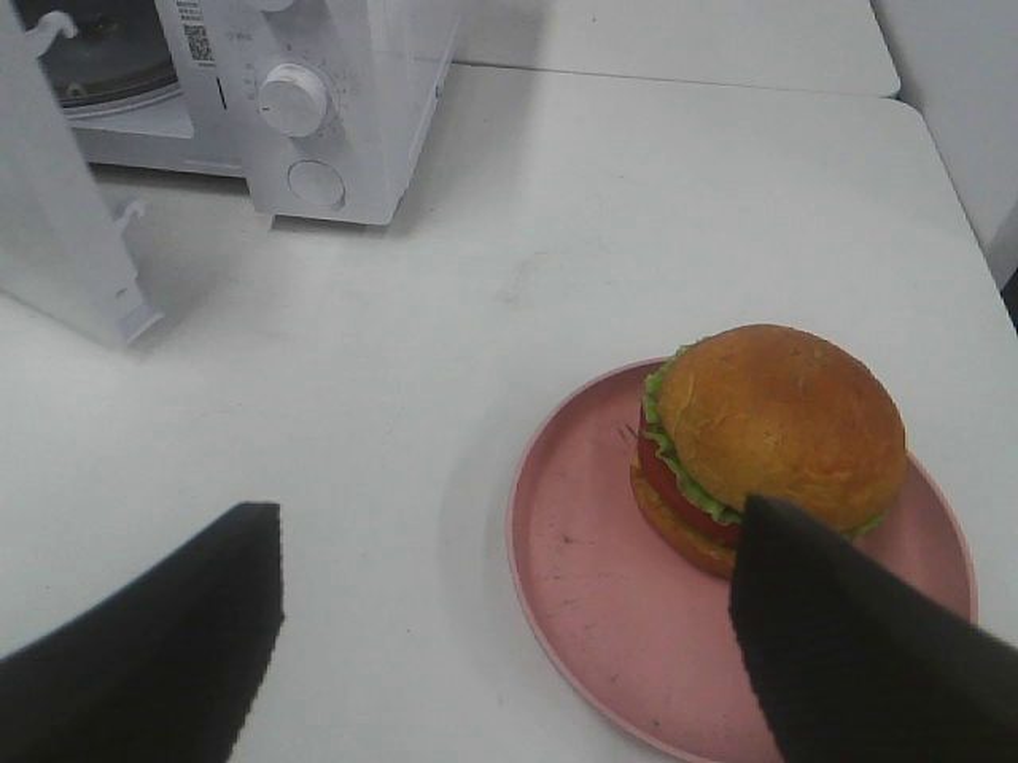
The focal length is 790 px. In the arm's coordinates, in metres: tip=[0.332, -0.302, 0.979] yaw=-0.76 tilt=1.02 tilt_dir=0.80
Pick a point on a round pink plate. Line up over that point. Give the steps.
Round pink plate: at (582, 598)
Where the gripper would land: below the image
Error right in the image ≈ 0.048 m
Error up in the image ≈ 0.088 m
Image right, in the arm's axes = (cos(yaw), sin(yaw)) = (cos(-0.76), sin(-0.76)) = (0.725, -0.689)
Image up, in the arm's axes = (-sin(yaw), cos(yaw)) = (0.689, 0.725)
Move = error right × image right + error up × image up = 0.048 × (0.725, -0.689) + 0.088 × (0.689, 0.725) = (0.095, 0.031) m
Target = tip + move = (0.332, -0.302) + (0.095, 0.031) = (0.427, -0.271) m
Length of the move = √(0.095² + 0.031²) = 0.100 m
Already lined up (within 0.02 m)? 0.100 ≥ 0.02, so no
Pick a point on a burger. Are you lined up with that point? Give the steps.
Burger: at (772, 422)
Where the gripper would land: below the image
Error right in the image ≈ 0.116 m
Error up in the image ≈ 0.126 m
Image right, in the arm's axes = (cos(yaw), sin(yaw)) = (cos(-0.76), sin(-0.76)) = (0.725, -0.689)
Image up, in the arm's axes = (-sin(yaw), cos(yaw)) = (0.689, 0.725)
Move = error right × image right + error up × image up = 0.116 × (0.725, -0.689) + 0.126 × (0.689, 0.725) = (0.171, 0.011) m
Target = tip + move = (0.332, -0.302) + (0.171, 0.011) = (0.503, -0.291) m
Length of the move = √(0.171² + 0.011²) = 0.171 m
Lined up (within 0.02 m)? 0.171 ≥ 0.02, so no
